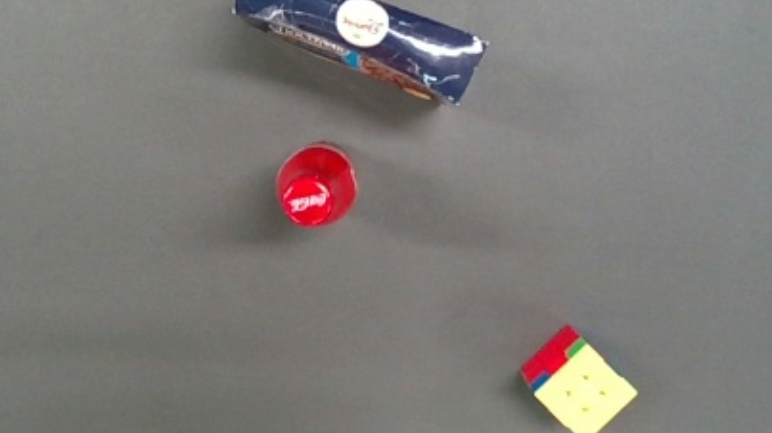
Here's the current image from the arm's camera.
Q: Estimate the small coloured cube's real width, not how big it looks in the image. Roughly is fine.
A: Best guess: 73 mm.
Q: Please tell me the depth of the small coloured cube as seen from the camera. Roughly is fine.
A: The small coloured cube sits about 556 mm away.
